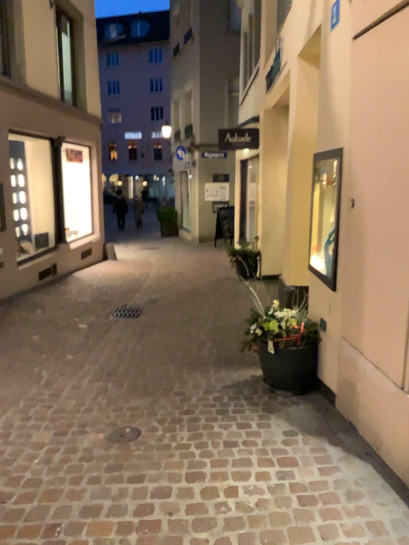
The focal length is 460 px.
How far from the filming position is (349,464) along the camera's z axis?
229 centimetres

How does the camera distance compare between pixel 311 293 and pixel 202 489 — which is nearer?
pixel 202 489

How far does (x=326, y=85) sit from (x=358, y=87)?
2.59ft

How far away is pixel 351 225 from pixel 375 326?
618 mm

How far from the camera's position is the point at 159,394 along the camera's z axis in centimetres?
330

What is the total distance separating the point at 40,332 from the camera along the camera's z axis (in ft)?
16.0

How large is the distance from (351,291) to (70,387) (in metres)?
2.16

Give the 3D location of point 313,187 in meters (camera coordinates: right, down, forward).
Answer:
(0.84, -0.61, 3.50)

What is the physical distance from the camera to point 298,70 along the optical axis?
11.5 feet

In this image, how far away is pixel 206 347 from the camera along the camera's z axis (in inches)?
174

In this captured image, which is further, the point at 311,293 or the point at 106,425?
the point at 311,293

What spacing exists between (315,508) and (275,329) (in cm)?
136

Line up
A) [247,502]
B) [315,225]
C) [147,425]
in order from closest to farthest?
[247,502] < [147,425] < [315,225]

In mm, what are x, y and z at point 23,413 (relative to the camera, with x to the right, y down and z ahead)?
(-1192, 970, 3023)

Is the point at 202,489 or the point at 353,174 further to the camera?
the point at 353,174

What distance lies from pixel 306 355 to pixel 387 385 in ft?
3.30

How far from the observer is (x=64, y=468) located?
7.79 feet

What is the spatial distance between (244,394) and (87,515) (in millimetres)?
1512

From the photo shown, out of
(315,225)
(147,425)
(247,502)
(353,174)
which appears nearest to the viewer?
(247,502)

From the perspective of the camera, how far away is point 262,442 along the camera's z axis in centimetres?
256

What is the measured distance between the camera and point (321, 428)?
2715 mm

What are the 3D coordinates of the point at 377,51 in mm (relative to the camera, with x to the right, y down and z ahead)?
(856, -1064, 2256)

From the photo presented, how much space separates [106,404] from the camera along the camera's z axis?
3.14 m
